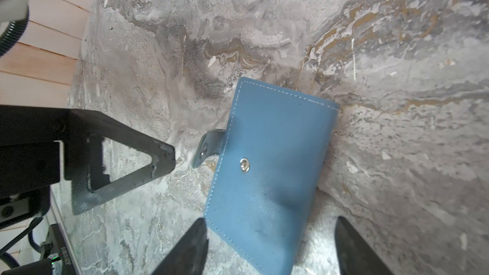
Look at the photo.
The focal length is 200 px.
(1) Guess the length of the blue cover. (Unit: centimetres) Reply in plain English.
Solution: It's 10.3 centimeters long.
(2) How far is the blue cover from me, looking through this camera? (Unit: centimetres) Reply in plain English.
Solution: About 12.4 centimeters.
